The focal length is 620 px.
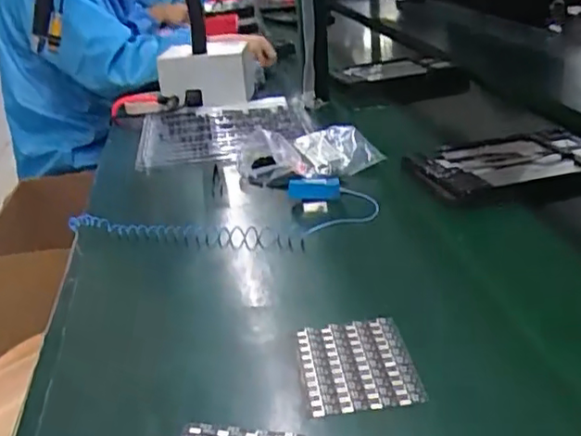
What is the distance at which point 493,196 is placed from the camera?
702mm

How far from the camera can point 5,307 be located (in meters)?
1.000

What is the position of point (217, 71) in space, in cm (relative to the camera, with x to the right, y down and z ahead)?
(-12.5, -25.0, 105.3)

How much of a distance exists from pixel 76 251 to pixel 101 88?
690 millimetres

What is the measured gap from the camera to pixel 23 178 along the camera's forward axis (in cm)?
140.4

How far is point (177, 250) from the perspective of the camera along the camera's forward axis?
25.97 inches

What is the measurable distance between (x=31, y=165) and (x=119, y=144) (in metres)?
0.354

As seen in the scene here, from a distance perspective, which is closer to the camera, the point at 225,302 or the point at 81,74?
the point at 225,302

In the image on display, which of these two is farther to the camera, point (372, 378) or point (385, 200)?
point (385, 200)

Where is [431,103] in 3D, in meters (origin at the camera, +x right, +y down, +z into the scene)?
(0.274, -0.223, 1.223)

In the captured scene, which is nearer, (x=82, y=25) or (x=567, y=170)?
(x=567, y=170)

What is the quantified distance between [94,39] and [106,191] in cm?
30.4

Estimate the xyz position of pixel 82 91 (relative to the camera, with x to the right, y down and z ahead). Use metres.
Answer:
(-0.432, -0.264, 1.269)

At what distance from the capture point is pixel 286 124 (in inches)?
38.47

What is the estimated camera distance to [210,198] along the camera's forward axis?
0.766 metres

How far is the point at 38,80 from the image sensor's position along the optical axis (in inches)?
51.38

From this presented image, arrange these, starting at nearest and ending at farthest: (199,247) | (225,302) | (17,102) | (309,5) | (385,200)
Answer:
(225,302) → (199,247) → (385,200) → (309,5) → (17,102)

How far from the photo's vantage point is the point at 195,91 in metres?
1.059

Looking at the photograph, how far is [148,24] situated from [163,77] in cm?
78.7

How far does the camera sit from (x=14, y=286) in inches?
39.43

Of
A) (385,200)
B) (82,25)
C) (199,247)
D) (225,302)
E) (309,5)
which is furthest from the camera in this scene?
(82,25)

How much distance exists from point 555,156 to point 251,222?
38.8 cm

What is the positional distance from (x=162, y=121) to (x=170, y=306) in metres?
0.492
